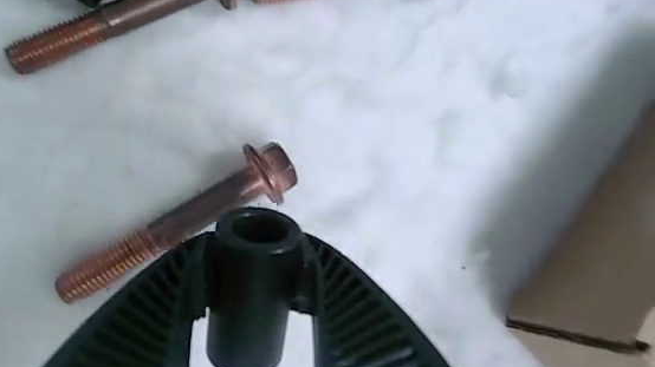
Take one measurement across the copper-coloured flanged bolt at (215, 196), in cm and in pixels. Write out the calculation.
Actual size: about 6.5 cm
Edges: (80, 263), (290, 160)
Apparent size = sqrt((290 - 80)^2 + (263 - 160)^2) = 234 px
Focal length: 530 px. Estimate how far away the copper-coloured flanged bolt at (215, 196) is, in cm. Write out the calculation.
Depth = focal length * actual size / apparent size = 530 * 6.5 / 234 = 14.7 cm
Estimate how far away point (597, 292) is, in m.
0.15
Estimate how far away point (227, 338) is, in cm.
12.5
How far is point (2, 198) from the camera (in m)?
0.15
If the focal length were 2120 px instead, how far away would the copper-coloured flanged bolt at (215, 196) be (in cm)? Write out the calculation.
Depth = focal length * actual size / apparent size = 2120 * 6.5 / 234 = 58.9 cm
